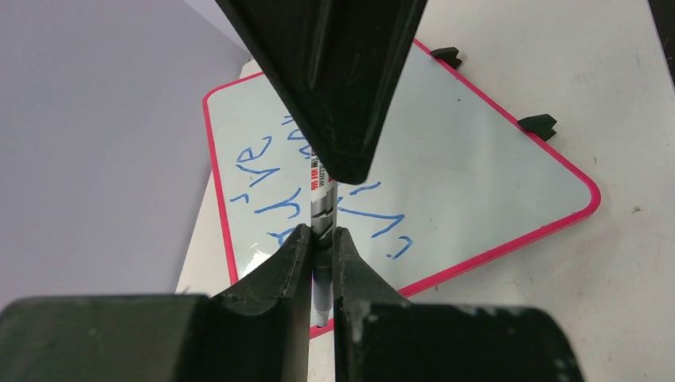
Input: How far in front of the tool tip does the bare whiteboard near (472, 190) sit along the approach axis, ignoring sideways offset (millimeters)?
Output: around 94 millimeters
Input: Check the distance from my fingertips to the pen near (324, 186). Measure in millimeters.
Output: around 31 millimeters
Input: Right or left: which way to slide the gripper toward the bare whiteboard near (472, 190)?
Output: right
